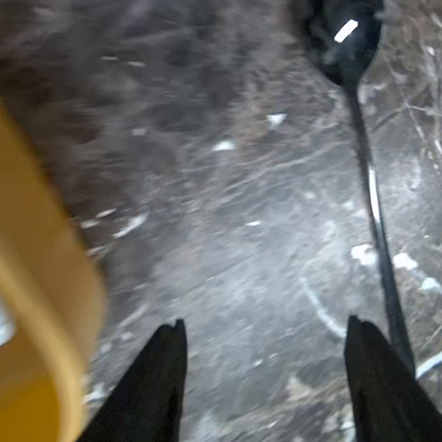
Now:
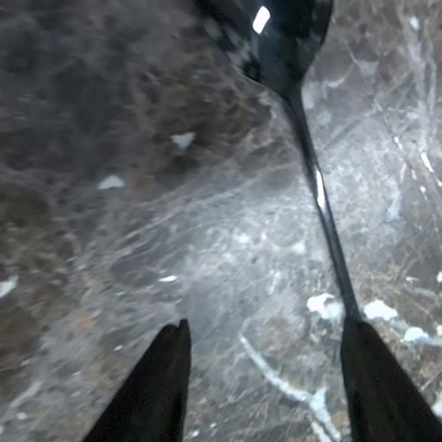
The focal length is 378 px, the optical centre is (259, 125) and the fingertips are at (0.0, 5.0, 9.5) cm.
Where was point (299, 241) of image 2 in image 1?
[349, 200]
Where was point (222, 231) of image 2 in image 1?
[295, 188]
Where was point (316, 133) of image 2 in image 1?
[366, 120]
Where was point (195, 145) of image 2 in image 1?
[283, 123]
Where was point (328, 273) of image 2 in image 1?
[368, 227]
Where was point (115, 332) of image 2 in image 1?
[209, 265]
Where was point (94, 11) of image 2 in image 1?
[230, 29]
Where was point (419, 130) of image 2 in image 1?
[433, 123]
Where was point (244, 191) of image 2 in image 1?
[313, 159]
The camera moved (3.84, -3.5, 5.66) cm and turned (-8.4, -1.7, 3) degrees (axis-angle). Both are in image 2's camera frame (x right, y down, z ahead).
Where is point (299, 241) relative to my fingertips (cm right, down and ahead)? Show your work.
Match in image 1: (349, 200)
Lens distortion: small
Without the rotation = (349, 200) rotated by (8.4, 1.7, -3) degrees = (362, 139)
Disparity in y = 139 - 241 = -102 px
Pixels from centre = 139 - 125 = 14 px
Depth = (focal length · move down - pixels from centre · move ahead) / disparity = (378 · (-3.5) - 14 · 5.66) / (-102) = (-1323 - 79.24) / (-102) = -1402.24 / (-102) = 13.7 cm
Right of the camera ≈ 1.4 cm
Down from the camera ≈ 4.0 cm
From the fingertips = (right, down, depth) - fingertips = (1.4, 4.0, 13.7) - (0.0, 5.0, 9.5) = (1.4, -1.0, 4.2) cm
Between the fingers? no
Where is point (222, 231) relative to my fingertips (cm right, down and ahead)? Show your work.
Match in image 1: (295, 188)
Lens distortion: small
Without the rotation = (295, 188) rotated by (8.4, 1.7, -3) degrees = (308, 130)
Disparity in y = 130 - 231 = -101 px
Pixels from centre = 130 - 125 = 5 px
Depth = (focal length · move down - pixels from centre · move ahead) / disparity = (378 · (-3.5) - 5 · 5.66) / (-101) = (-1323 - 28.3) / (-101) = -1351.3 / (-101) = 13.4 cm
Right of the camera ≈ -1.3 cm
Down from the camera ≈ 3.5 cm
From the fingertips = (right, down, depth) - fingertips = (-1.3, 3.5, 13.4) - (0.0, 5.0, 9.5) = (-1.3, -1.5, 3.9) cm
Between the fingers? no
